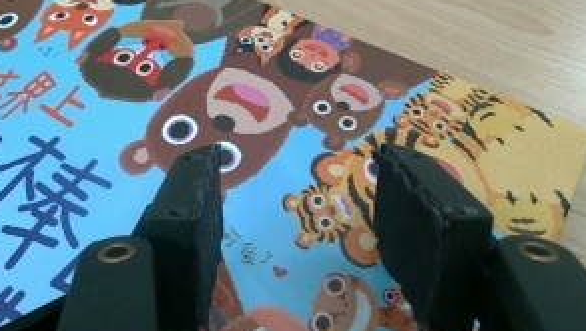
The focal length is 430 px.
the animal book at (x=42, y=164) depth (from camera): 13.3cm.
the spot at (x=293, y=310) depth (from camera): 10.9cm.
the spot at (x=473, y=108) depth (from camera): 13.9cm.
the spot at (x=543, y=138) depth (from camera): 13.2cm.
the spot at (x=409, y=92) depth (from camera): 14.2cm.
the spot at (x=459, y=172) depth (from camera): 12.7cm.
